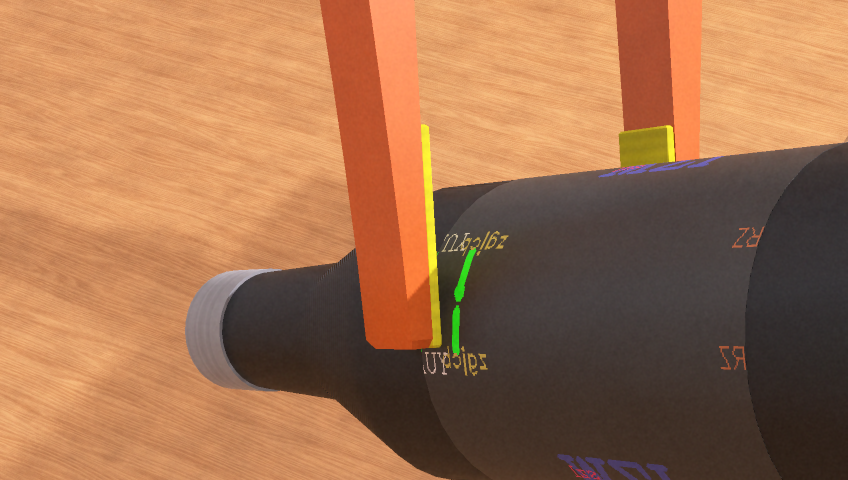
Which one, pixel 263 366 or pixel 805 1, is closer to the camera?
pixel 263 366

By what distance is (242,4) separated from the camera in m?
2.012

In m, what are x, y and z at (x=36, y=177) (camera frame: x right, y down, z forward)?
(-0.441, -0.071, 1.712)

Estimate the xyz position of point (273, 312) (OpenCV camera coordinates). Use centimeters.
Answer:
(-3.4, 1.6, 33.9)

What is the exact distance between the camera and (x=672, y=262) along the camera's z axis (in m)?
0.225

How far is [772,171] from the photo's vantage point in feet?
0.736

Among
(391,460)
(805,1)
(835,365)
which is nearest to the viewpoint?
(835,365)

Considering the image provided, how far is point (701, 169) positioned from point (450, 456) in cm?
7.6

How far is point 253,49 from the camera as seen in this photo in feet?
6.297

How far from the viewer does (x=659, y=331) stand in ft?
0.734

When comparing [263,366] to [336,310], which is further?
[263,366]

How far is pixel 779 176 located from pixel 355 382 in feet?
0.331

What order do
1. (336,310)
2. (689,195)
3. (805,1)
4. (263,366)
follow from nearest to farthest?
(689,195) < (336,310) < (263,366) < (805,1)

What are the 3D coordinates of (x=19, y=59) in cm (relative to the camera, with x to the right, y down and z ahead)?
(-51.6, -23.0, 191.9)

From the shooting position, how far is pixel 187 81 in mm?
1864

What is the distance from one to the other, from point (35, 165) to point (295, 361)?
4.804 ft

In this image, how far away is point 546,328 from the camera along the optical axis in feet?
0.800

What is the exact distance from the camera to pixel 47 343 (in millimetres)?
1487

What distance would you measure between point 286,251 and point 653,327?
137.7 centimetres

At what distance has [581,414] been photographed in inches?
9.46

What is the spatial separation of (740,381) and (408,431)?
8.7 cm

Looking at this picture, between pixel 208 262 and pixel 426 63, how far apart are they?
449 mm
